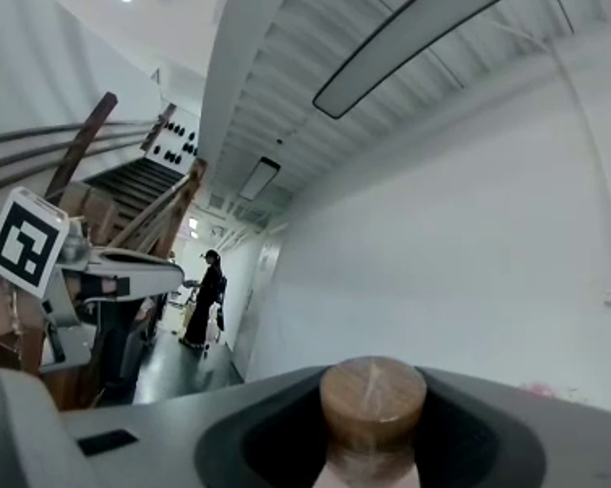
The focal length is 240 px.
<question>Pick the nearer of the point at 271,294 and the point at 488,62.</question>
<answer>The point at 488,62</answer>
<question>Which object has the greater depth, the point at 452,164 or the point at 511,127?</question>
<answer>The point at 452,164</answer>
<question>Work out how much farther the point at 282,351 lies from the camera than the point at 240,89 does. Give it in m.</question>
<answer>0.29 m</answer>
